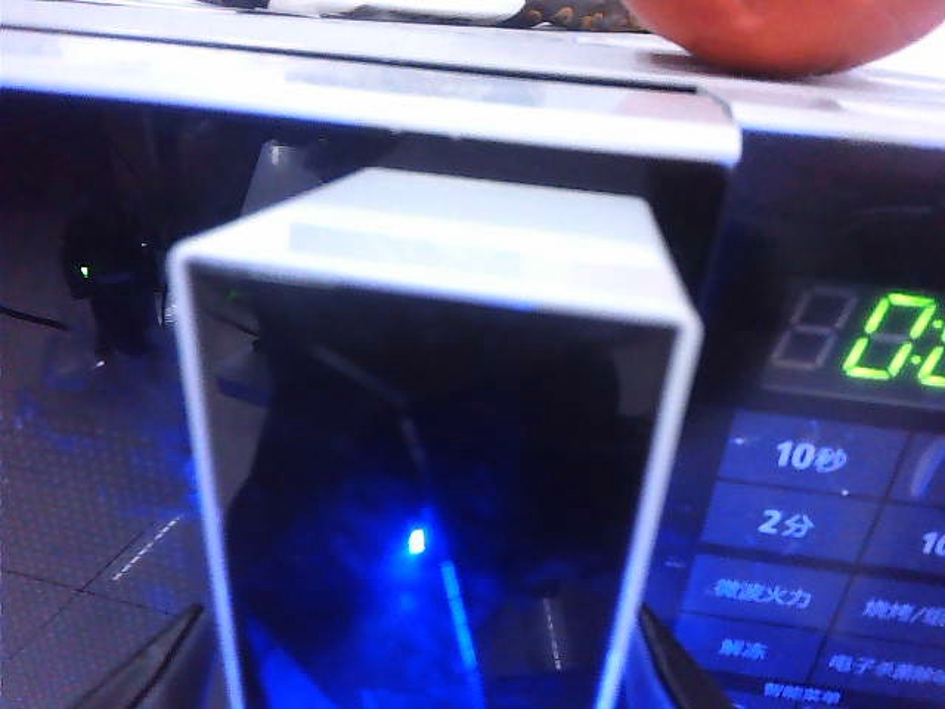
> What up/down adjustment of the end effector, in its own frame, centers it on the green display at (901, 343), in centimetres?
2.9 up
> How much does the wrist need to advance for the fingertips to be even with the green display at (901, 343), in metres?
0.027
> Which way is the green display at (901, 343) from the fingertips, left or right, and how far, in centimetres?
7.2 right
